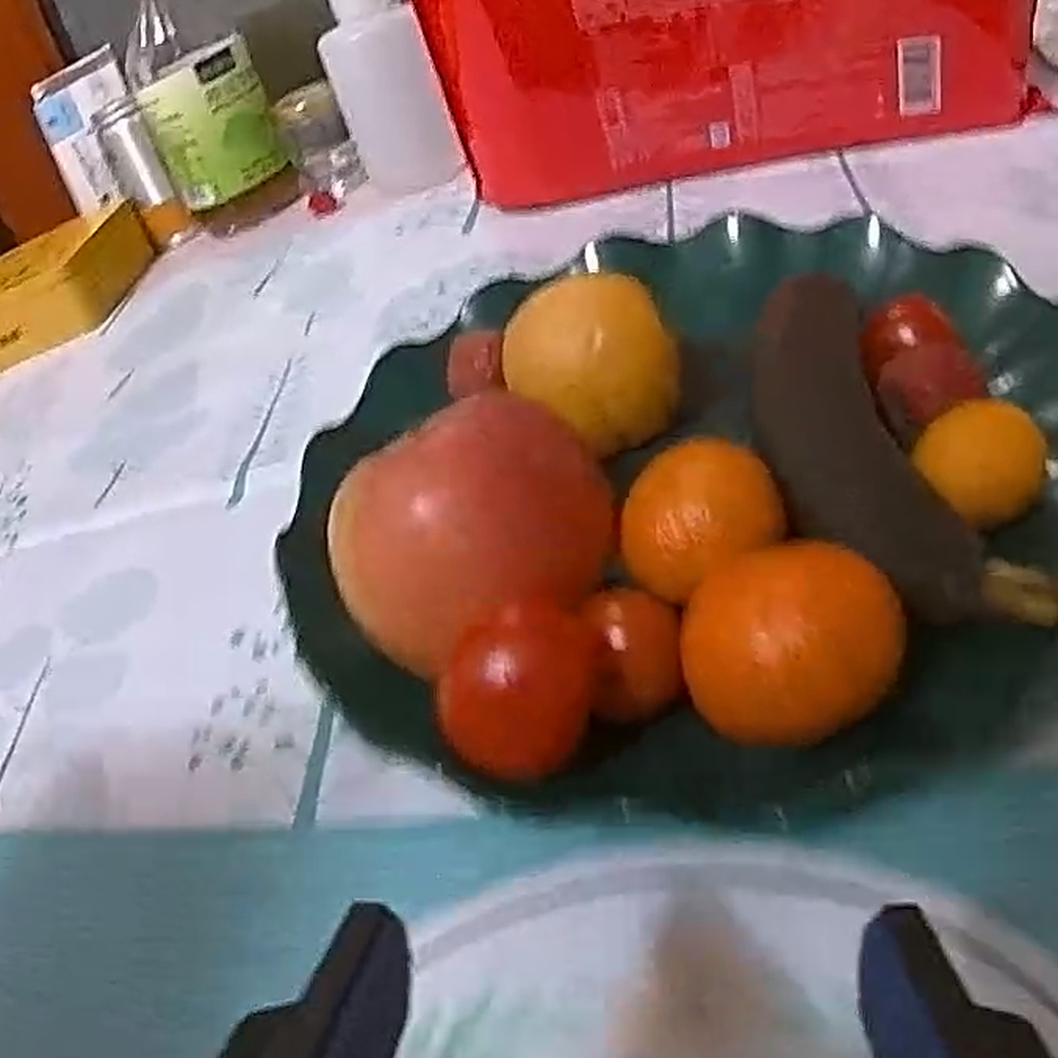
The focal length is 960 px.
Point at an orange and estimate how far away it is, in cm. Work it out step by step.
Position in the image: (798, 631)
Endpoints: (681, 644), (905, 644)
Apparent span = 905 - 681 = 224 px
Physical span ~ 4.4 cm
Depth = focal length * physical span / apparent span = 960 * 4.4 / 224 = 18.9 cm
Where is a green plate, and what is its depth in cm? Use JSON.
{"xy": [972, 694], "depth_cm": 18.8}
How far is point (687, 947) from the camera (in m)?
0.188
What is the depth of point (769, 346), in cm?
24.5
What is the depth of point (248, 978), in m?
0.202
